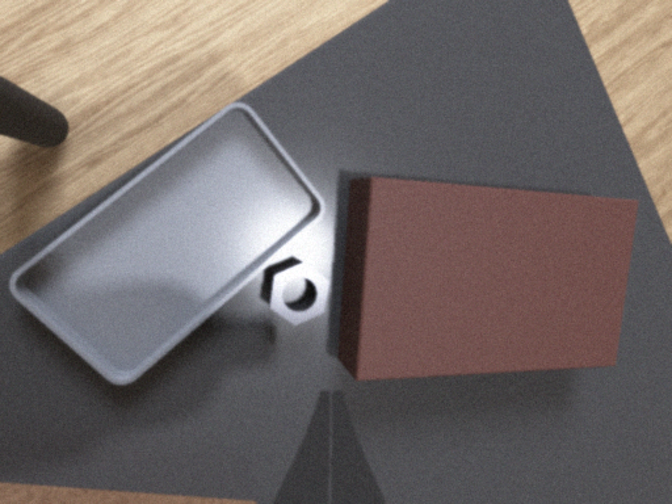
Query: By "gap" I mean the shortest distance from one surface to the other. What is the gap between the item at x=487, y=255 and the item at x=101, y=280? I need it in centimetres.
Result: 1.5 cm
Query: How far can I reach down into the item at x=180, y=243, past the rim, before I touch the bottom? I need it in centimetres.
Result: 1.0 cm
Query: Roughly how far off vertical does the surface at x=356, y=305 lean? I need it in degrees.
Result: 1°
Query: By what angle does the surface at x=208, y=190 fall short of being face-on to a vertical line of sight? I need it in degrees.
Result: 0°
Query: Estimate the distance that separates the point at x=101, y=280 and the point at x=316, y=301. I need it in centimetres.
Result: 9.3 cm
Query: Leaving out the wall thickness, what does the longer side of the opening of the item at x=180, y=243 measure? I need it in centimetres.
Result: 11.6 cm
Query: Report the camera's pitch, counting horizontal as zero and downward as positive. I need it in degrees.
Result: 71°
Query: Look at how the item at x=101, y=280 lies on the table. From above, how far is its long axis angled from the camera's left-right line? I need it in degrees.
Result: 39°
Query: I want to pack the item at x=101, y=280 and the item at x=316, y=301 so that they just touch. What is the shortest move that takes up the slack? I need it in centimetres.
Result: 0.5 cm
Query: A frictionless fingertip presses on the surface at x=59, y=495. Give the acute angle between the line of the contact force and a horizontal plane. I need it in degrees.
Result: 0°
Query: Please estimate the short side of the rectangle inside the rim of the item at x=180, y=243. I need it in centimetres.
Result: 5.9 cm
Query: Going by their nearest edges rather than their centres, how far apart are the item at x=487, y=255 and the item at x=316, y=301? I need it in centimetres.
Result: 1.1 cm
